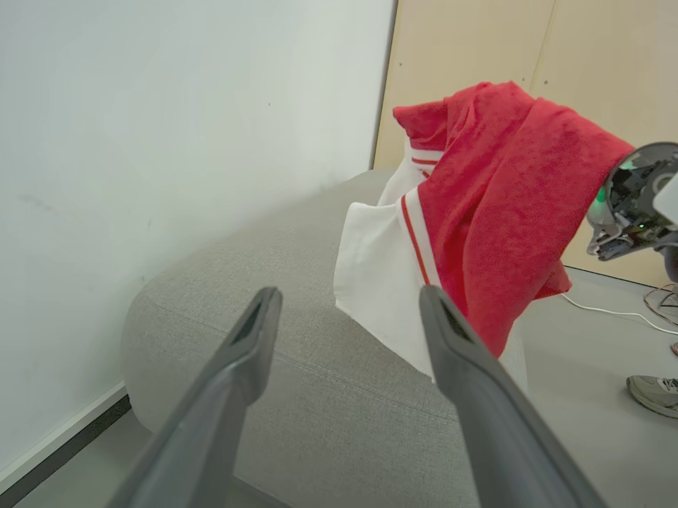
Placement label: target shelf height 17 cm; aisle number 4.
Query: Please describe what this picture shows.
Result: The picture shows two grey gripper fingers in front of a rounded grey upholstered seat, with red and white fabric above it and part of another robotic device at the right.
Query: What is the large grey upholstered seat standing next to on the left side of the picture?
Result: The large grey upholstered seat is next to a white wall.
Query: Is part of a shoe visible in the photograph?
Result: Yes, at the right edge.
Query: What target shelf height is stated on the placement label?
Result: The stated target shelf height is 17 cm.
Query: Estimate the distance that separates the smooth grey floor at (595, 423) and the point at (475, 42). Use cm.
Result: 141.9
